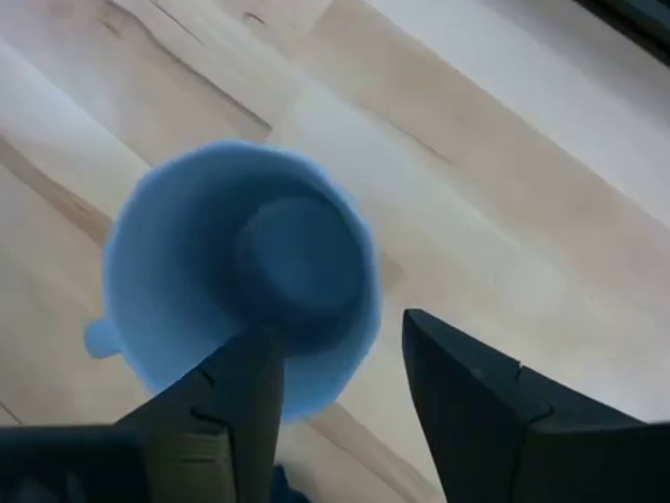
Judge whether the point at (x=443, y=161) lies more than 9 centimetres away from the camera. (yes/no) yes
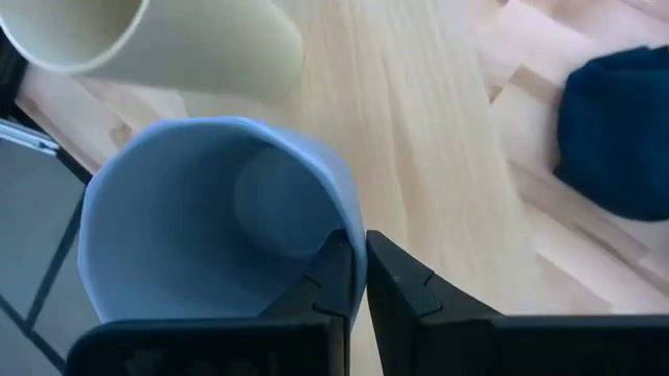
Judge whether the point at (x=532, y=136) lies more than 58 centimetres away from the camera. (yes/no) no
